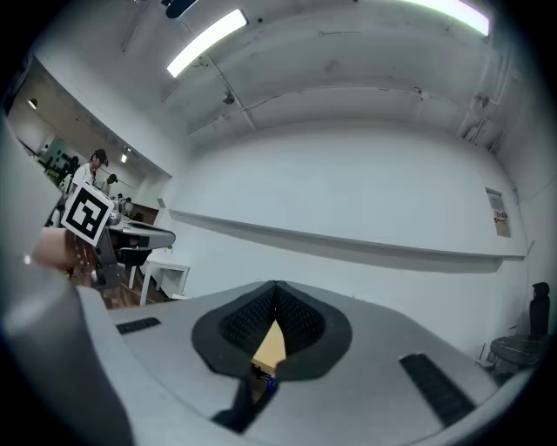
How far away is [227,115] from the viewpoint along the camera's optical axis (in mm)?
1785

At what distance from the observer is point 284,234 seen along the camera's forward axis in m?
1.28

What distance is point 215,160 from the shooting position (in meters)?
2.09

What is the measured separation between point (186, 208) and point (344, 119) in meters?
2.64

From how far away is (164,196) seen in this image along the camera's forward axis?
2.17 metres

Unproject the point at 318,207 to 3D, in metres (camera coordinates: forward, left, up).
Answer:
(1.075, -0.330, 0.098)

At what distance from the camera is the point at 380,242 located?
796 millimetres

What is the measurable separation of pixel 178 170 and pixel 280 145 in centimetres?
234.3

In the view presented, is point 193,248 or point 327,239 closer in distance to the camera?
point 327,239

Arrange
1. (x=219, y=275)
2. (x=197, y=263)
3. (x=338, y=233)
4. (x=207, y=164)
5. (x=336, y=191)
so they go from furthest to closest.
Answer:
(x=207, y=164) → (x=197, y=263) → (x=219, y=275) → (x=336, y=191) → (x=338, y=233)

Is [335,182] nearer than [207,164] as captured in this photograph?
Yes

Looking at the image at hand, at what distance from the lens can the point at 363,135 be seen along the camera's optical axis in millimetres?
1186

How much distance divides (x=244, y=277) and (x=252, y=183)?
103.5cm

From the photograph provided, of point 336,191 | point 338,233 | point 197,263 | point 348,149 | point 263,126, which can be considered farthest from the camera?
point 263,126

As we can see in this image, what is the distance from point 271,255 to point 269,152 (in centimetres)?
126.8

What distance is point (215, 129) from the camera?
6.926 feet

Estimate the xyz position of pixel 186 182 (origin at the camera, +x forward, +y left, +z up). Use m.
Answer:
(2.235, 1.817, 0.727)

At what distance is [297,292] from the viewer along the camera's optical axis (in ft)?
0.29

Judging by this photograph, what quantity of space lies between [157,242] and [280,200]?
1.11m

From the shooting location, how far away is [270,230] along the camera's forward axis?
1353 millimetres

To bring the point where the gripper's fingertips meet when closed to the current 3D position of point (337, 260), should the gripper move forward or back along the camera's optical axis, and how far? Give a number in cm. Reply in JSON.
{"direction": "forward", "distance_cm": 91.4}

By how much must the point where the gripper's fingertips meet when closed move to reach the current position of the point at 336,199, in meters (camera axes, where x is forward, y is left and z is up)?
(0.935, -0.488, 0.216)

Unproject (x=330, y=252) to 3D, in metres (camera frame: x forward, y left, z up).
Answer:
(1.066, -0.441, -0.281)

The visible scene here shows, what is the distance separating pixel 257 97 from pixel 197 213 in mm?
1840

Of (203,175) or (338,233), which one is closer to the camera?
(338,233)

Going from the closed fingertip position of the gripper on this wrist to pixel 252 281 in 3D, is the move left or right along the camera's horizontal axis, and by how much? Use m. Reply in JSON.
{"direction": "left", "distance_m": 0.248}

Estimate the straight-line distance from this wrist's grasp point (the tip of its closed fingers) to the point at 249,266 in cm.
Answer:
128.5
